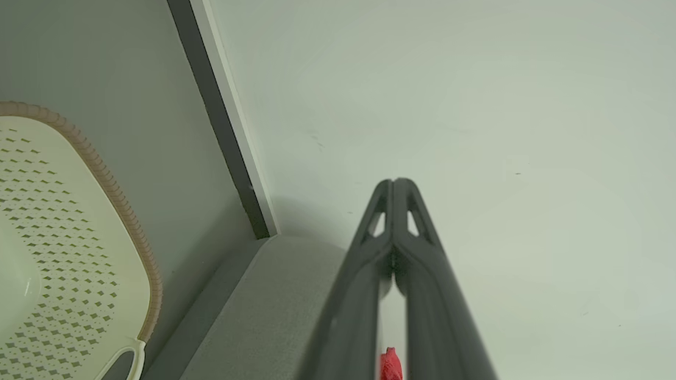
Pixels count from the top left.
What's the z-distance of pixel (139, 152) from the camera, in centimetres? 58.1 cm.
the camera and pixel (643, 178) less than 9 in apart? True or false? False.
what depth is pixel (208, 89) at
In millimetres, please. 662 mm.
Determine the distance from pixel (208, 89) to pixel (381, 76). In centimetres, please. 32.2 cm.
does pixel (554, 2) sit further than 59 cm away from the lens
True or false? False.
